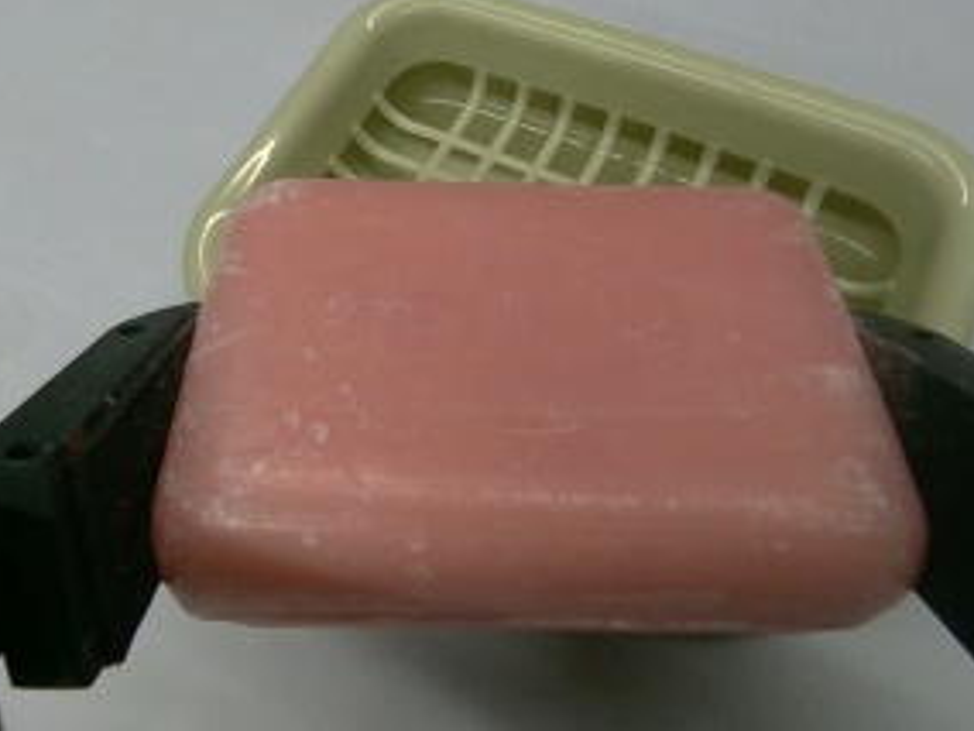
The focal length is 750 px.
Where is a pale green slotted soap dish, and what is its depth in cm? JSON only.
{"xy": [464, 87], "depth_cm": 15.8}
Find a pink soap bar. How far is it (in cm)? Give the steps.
Position in the image: (529, 416)
Edge pixels: (181, 400), (881, 412)
Size in pixels = √((881 − 181)² + (412 − 400)²) = 700 px
Real size ≈ 6.8 cm
Distance from the camera = focal length × real size ÷ size in pixels = 750 × 6.8 ÷ 700 = 7.3 cm
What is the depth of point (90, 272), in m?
0.17
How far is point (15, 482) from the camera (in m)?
0.06
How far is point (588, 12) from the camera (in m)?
0.18
